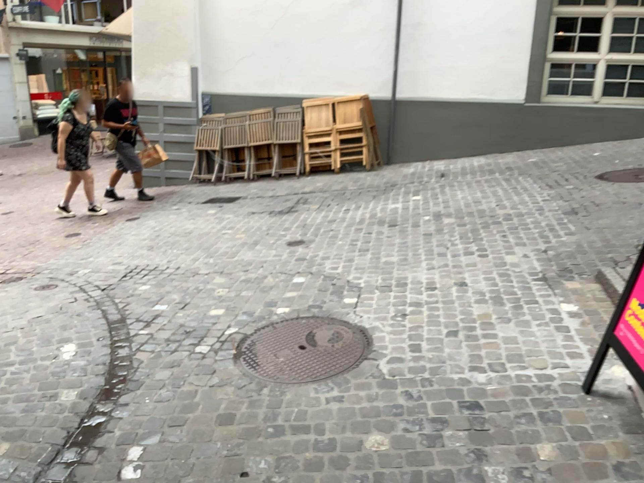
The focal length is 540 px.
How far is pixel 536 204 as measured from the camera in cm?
482

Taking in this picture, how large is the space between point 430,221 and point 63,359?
10.2 feet

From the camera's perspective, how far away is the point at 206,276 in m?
4.10

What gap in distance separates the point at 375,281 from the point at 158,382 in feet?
5.22

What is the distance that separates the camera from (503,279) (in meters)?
3.49

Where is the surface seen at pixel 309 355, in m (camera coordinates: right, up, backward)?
(-0.04, -0.59, -2.82)

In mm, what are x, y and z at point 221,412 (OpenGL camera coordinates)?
(-422, -757, -2395)

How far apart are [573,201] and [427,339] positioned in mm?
2692

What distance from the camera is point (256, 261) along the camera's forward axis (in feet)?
14.2

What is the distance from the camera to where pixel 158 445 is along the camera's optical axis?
2219mm

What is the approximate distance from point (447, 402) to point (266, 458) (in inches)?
31.8

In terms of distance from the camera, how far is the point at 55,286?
4066 millimetres

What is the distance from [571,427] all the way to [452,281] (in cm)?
149

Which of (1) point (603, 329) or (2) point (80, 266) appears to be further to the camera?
(2) point (80, 266)

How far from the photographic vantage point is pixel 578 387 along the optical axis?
2359mm

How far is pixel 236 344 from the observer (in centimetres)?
299

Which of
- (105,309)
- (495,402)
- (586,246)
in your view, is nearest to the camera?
(495,402)

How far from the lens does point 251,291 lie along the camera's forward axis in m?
3.72

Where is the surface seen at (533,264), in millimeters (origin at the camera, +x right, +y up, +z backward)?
(1470, -152, -3668)

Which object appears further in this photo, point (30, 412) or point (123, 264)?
point (123, 264)

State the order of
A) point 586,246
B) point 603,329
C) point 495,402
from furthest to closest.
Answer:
point 586,246 → point 603,329 → point 495,402

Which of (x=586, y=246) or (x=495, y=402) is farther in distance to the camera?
(x=586, y=246)

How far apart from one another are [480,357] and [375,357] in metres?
0.52
